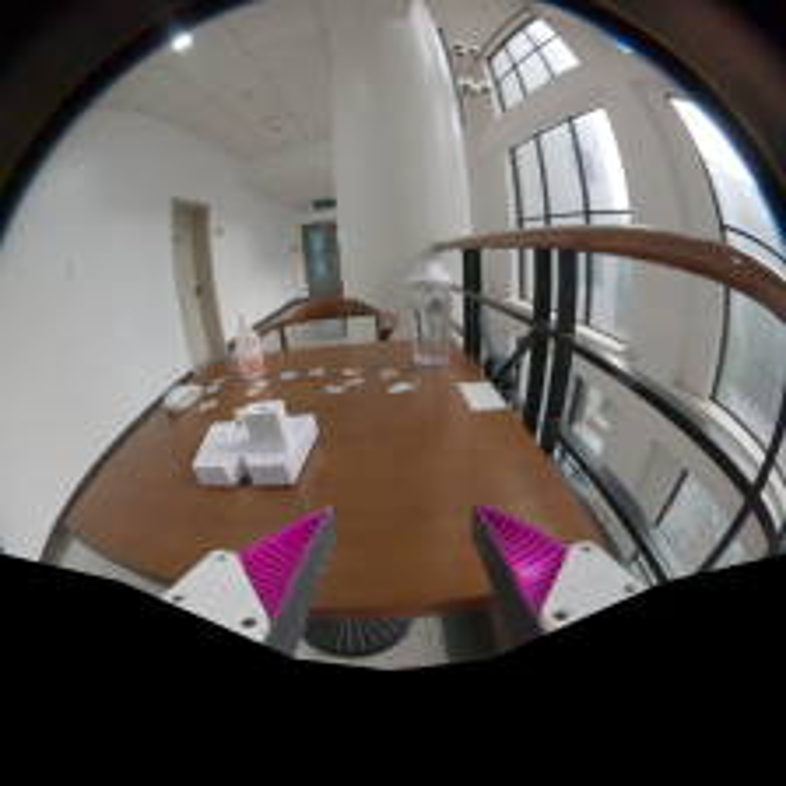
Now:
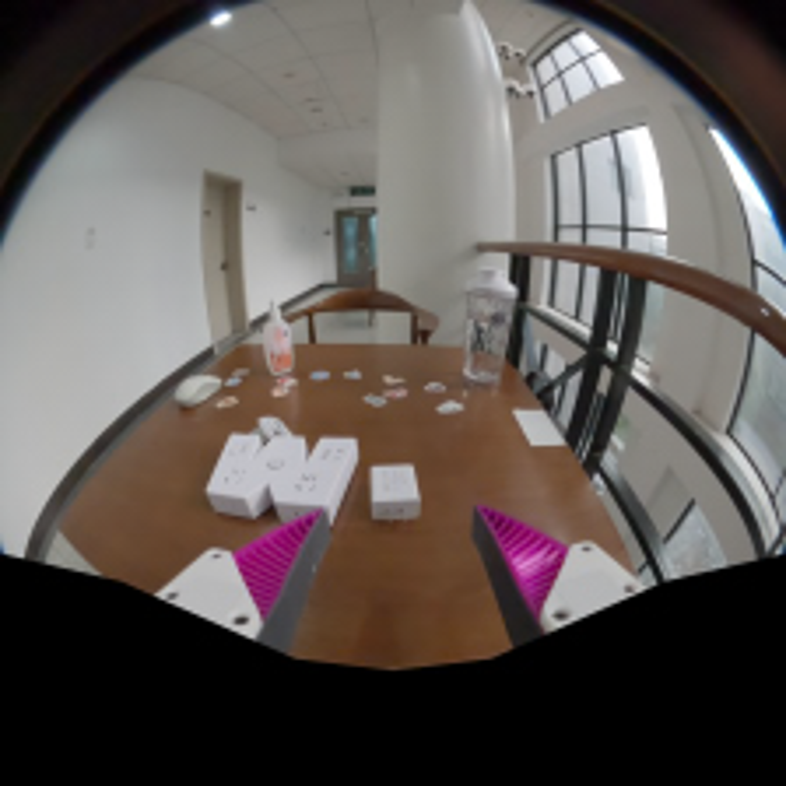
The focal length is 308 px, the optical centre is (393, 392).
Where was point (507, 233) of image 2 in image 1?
[463, 230]
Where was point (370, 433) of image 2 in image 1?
[330, 414]
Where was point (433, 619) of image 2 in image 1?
[378, 549]
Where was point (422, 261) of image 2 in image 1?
[384, 266]
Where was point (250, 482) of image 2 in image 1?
[228, 456]
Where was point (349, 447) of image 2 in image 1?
[307, 420]
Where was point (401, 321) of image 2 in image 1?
[367, 324]
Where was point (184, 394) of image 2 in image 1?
[170, 402]
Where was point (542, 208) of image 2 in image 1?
[504, 203]
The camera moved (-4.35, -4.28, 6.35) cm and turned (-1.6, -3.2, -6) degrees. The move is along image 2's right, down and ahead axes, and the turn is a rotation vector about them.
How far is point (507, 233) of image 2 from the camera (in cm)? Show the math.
Match in image 1: (463, 230)
Lens distortion: too large to triangulate
Depth ≈ 147.1 cm
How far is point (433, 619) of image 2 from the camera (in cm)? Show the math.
Match in image 1: (378, 549)
Lens distortion: too large to triangulate
Depth ≈ 18.1 cm
